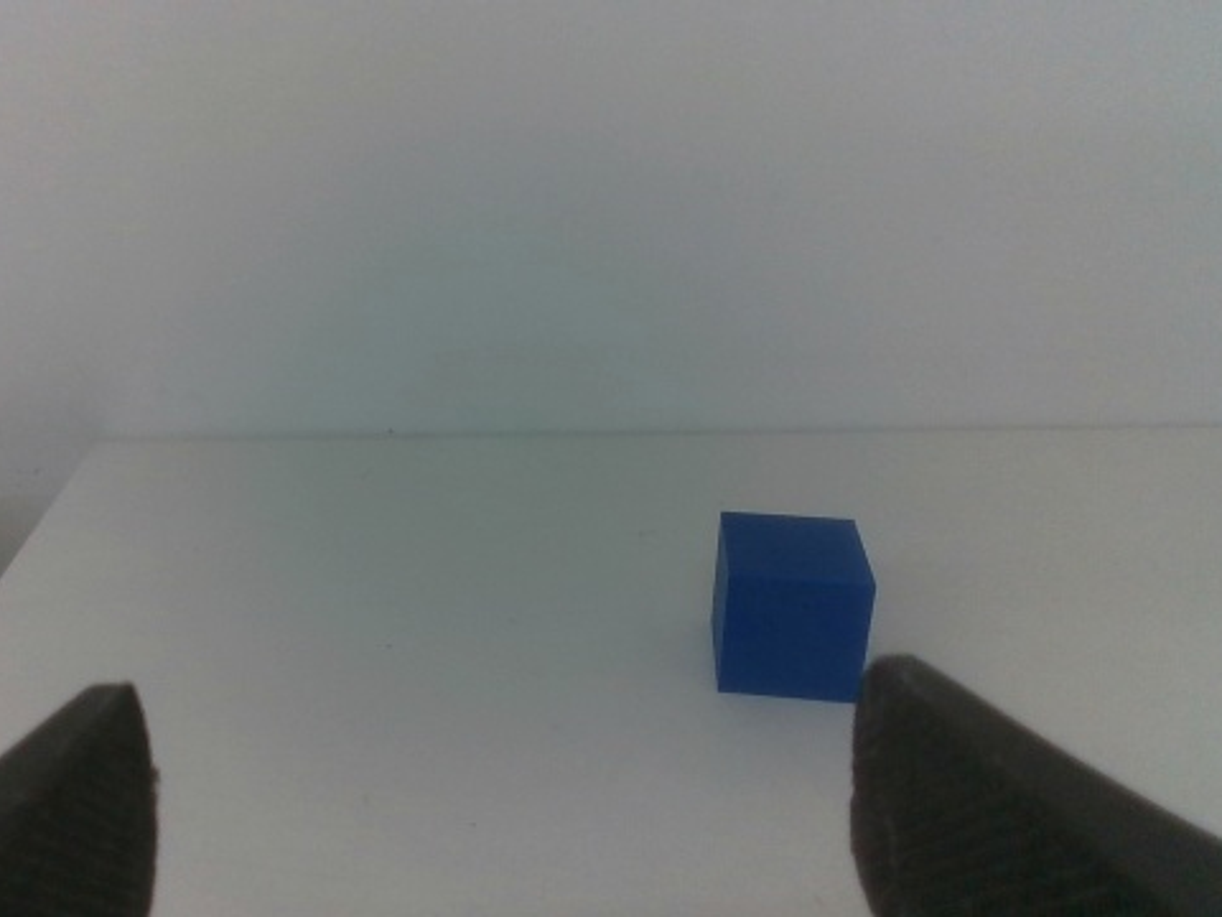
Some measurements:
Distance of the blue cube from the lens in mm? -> 409 mm.
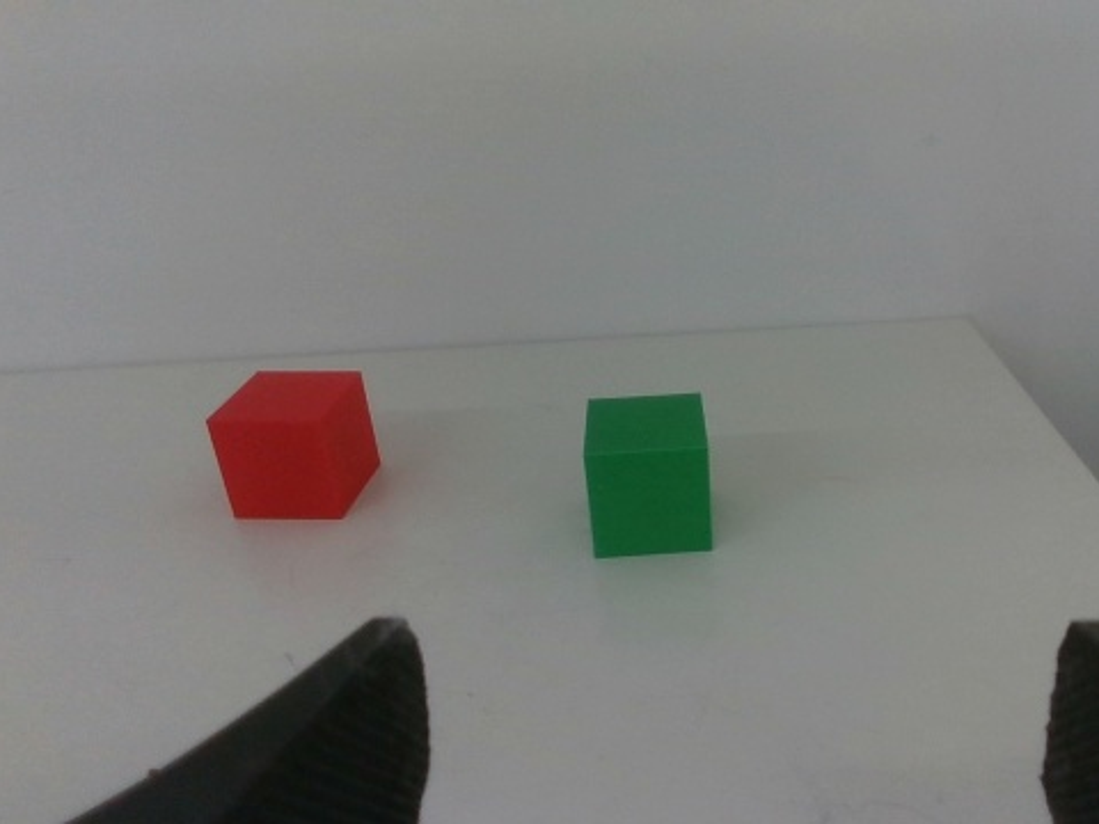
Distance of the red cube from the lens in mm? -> 463 mm.
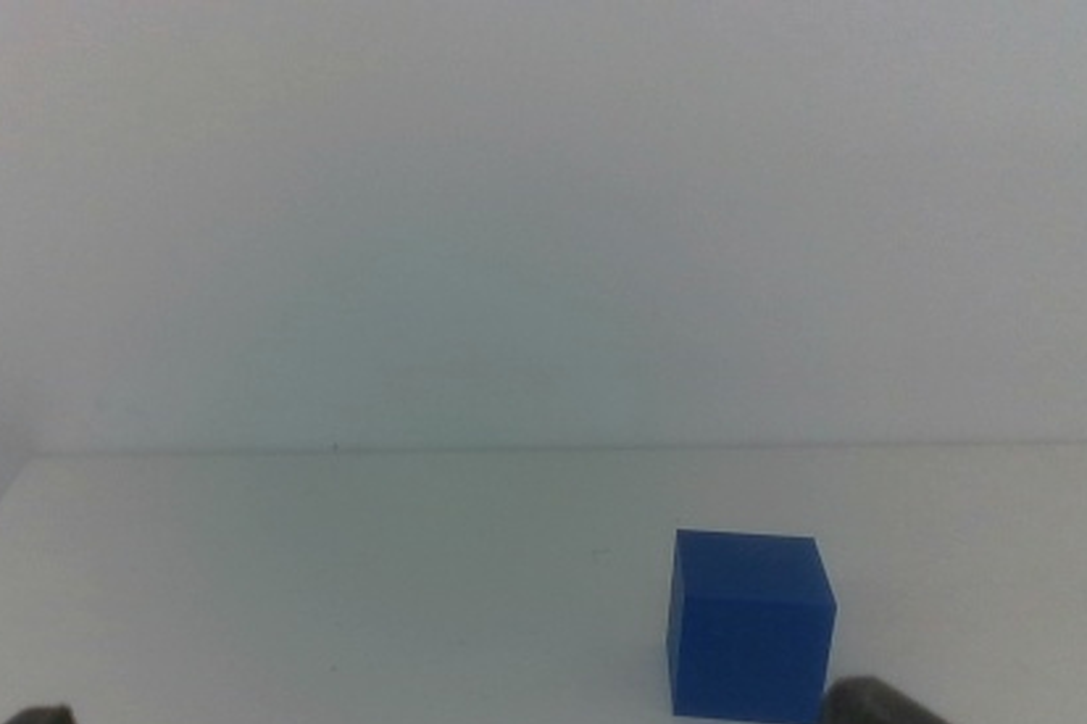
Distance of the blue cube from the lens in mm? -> 410 mm.
